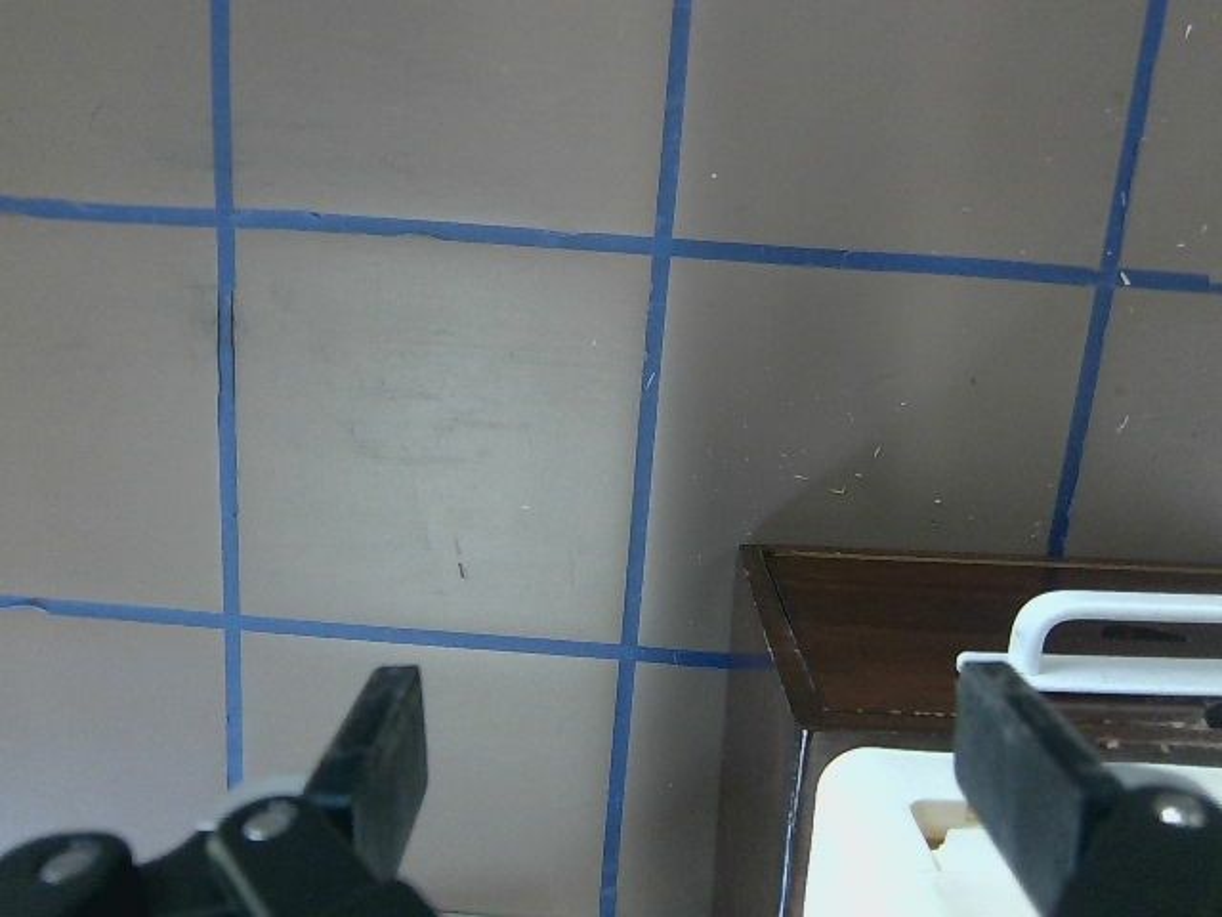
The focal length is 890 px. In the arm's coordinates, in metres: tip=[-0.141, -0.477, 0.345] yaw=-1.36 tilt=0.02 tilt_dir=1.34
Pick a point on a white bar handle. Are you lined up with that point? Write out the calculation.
White bar handle: at (1051, 673)
Going straight down, the gripper lands at: (669, 403)
Gap right in the picture: about 0.147 m
Gap up in the picture: about -0.086 m
Picture right, in the arm's axes = (cos(yaw), sin(yaw)) = (cos(-1.36), sin(-1.36)) = (0.209, -0.978)
Picture up, in the arm's axes = (-sin(yaw), cos(yaw)) = (0.978, 0.209)
Move = gap right * picture right + gap up * picture up = 0.147 * (0.209, -0.978) + (-0.086) * (0.978, 0.209) = (-0.053, -0.162) m
Goal = tip + move = (-0.141, -0.477) + (-0.053, -0.162) = (-0.194, -0.639) m
Distance to move = sqrt((-0.053)^2 + (-0.162)^2) = 0.170 m
Lined up (within 0.02 m)? 0.170 >= 0.02, so no
